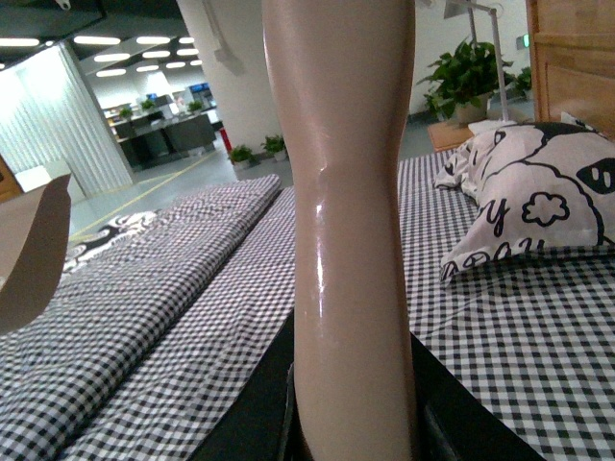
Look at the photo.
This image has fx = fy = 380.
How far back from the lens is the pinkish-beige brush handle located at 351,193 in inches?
3.1
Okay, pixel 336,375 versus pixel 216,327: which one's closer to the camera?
pixel 336,375
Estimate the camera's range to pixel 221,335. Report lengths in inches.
32.8
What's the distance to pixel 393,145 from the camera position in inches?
3.4
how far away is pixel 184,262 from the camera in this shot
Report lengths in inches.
43.1
